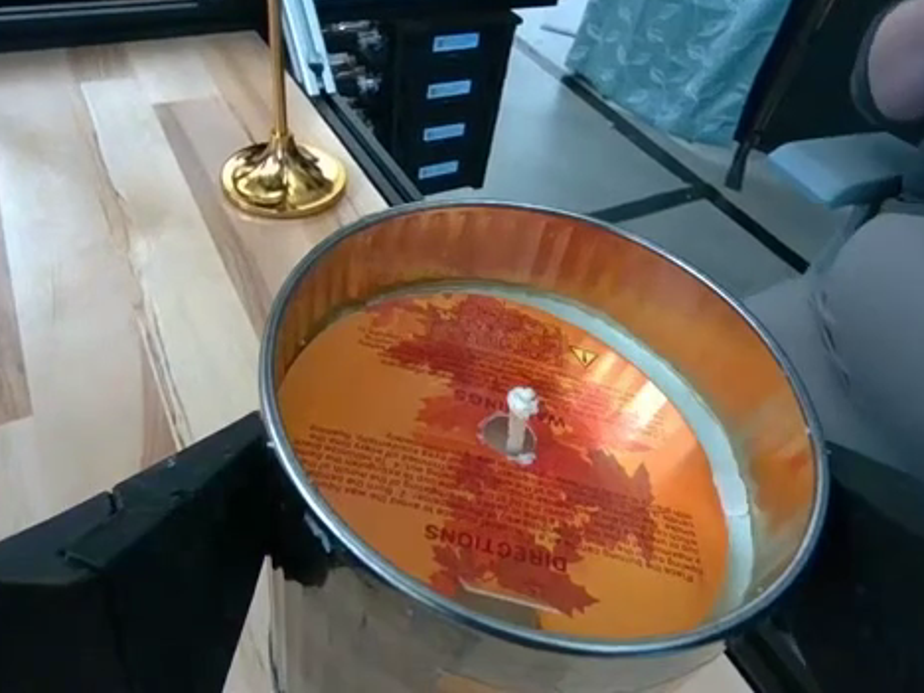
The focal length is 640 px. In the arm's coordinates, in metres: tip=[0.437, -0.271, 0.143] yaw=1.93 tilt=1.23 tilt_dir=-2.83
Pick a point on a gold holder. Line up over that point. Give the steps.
Gold holder: at (283, 180)
Spot straight below the gripper: (507, 454)
Error right in the picture ≈ -0.088 m
Error up in the picture ≈ 0.243 m
Picture right, in the arm's axes = (cos(yaw), sin(yaw)) = (cos(1.93), sin(1.93)) = (-0.352, 0.936)
Picture up, in the arm's axes = (-sin(yaw), cos(yaw)) = (-0.936, -0.352)
Move = error right × picture right + error up × picture up = -0.088 × (-0.352, 0.936) + 0.243 × (-0.936, -0.352) = (-0.196, -0.168) m
New position = tip + move = (0.437, -0.271) + (-0.196, -0.168) = (0.241, -0.439) m
Length of the move = √((-0.196)² + (-0.168)²) = 0.258 m
Already lined up (within 0.02 m)? 0.258 ≥ 0.02, so no
